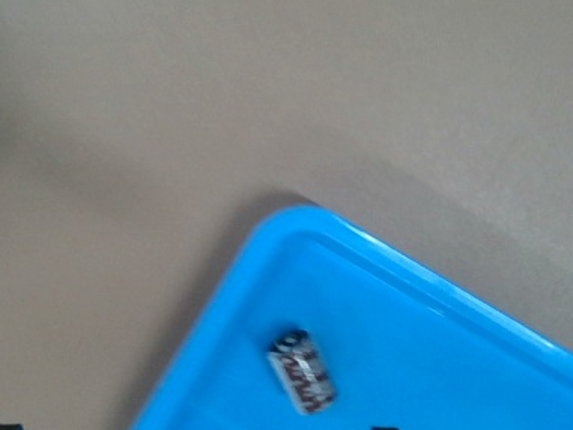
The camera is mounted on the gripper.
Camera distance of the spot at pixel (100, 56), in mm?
around 341 mm
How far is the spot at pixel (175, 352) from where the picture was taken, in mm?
around 383 mm
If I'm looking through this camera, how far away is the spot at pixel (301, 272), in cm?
around 37.7 cm
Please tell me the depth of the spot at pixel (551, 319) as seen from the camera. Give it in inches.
around 15.8 in
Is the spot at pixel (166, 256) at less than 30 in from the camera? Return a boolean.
true
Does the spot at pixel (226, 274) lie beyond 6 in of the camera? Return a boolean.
true
